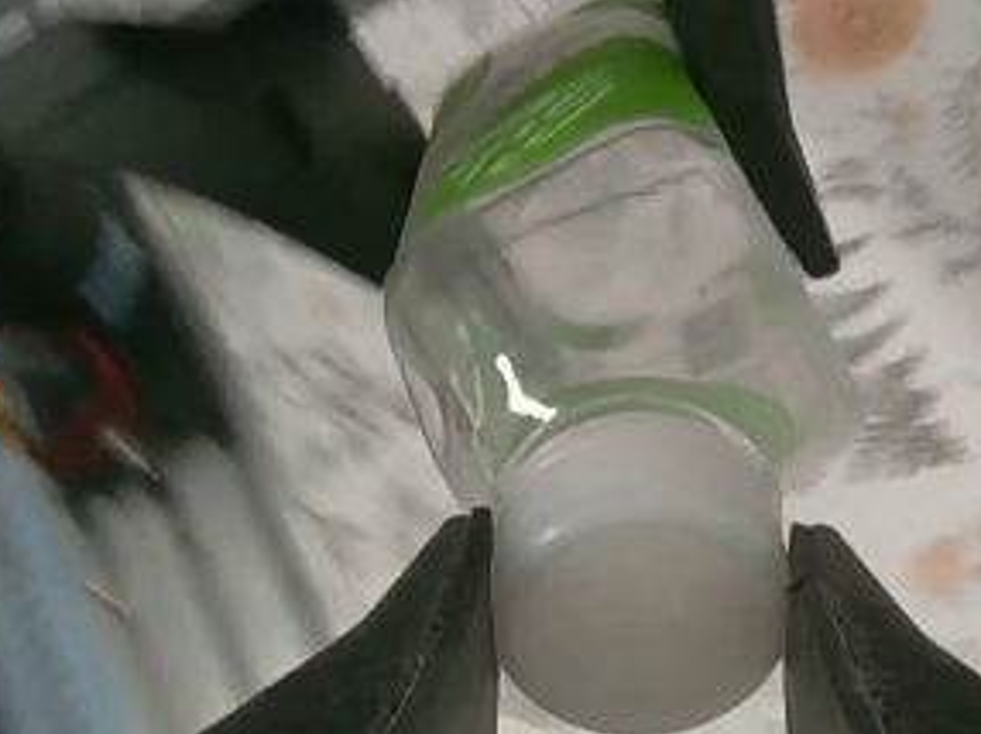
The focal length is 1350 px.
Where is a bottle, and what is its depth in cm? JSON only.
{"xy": [629, 379], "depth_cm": 16.1}
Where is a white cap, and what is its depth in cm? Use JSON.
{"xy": [643, 519], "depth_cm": 13.5}
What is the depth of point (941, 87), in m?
0.452
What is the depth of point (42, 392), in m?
0.504
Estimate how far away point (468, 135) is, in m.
0.207
